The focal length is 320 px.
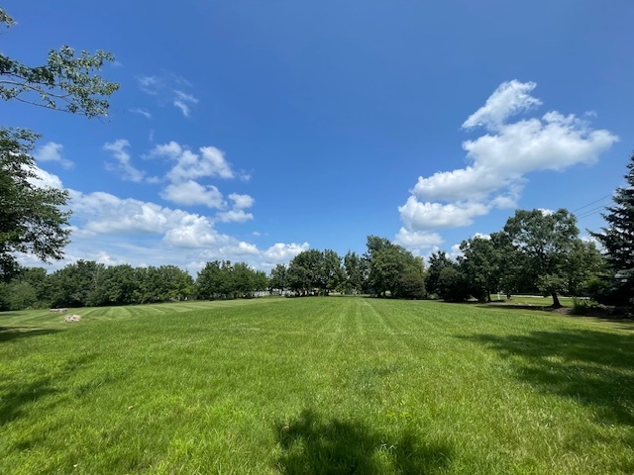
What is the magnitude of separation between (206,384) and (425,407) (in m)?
3.93

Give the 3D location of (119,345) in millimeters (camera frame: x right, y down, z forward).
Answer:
(-6283, 3449, 10164)

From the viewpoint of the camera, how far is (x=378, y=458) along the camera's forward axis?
3428 millimetres

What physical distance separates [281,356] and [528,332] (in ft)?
37.7

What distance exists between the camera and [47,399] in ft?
17.6

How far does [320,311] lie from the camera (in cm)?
2831

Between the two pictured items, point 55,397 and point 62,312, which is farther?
point 62,312

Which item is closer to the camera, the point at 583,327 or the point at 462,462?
the point at 462,462

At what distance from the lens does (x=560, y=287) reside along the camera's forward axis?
35844mm

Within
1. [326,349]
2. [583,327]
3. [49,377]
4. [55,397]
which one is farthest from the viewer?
[583,327]

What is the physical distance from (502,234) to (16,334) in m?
60.3

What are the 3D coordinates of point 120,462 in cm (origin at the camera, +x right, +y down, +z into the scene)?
(-211, 242, 343)

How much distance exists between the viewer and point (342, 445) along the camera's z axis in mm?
3719

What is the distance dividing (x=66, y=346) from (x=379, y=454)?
1122 centimetres

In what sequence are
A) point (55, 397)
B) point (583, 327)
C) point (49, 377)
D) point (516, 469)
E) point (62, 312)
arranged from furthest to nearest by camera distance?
point (62, 312) → point (583, 327) → point (49, 377) → point (55, 397) → point (516, 469)

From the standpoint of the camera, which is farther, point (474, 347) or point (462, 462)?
point (474, 347)

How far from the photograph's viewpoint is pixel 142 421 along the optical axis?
442 centimetres

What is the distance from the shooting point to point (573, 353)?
9438mm

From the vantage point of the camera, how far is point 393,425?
427 centimetres

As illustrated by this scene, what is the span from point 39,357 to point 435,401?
10.1 meters

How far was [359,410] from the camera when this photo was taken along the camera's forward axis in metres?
4.80

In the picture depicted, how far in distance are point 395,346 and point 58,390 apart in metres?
8.64

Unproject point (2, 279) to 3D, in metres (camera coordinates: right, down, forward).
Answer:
(-17.60, 2.36, 17.89)
